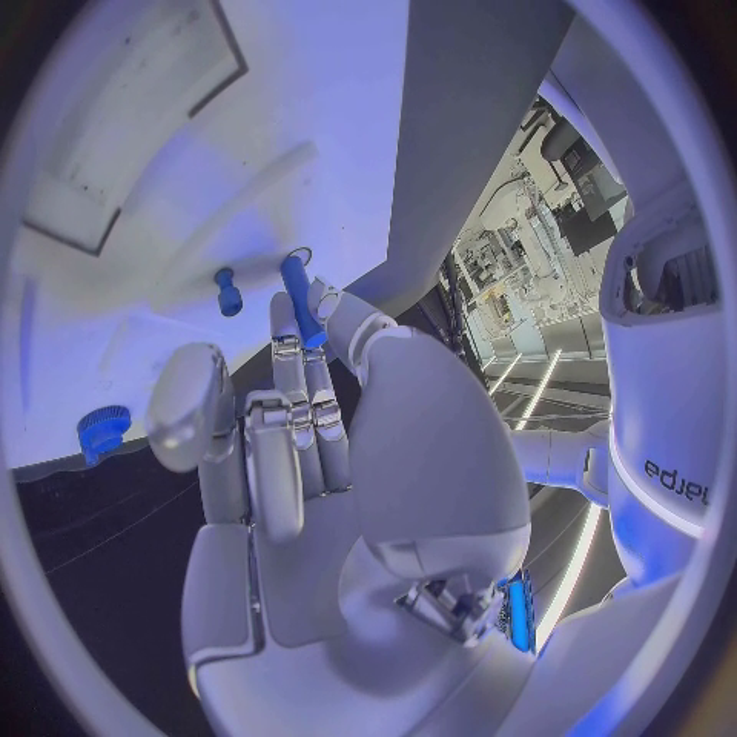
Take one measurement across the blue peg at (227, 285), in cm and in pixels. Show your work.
True size ≈ 2.5 cm
Edges: (224, 267), (233, 316)
Apparent size = √((233 − 224)² + (316 − 267)²) = 50 px
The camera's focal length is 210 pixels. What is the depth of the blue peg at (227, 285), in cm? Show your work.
Distance from the camera = focal length × true size ÷ apparent size = 210 × 2.5 ÷ 50 = 10.5 cm
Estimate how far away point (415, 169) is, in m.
0.126
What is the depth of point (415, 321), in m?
0.692
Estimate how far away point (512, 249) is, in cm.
254.5
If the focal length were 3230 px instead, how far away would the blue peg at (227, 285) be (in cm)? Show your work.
Distance from the camera = focal length × true size ÷ apparent size = 3230 × 2.5 ÷ 50 = 161.5 cm
